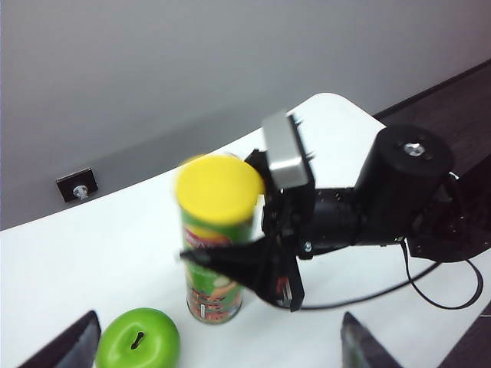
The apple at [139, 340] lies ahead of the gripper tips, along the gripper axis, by 0.157m.
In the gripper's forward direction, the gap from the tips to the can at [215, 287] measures 0.177m.
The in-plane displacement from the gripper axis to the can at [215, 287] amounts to 0.027m to the left and 0.166m down.
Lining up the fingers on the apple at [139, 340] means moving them 0.101m to the left and 0.217m down.
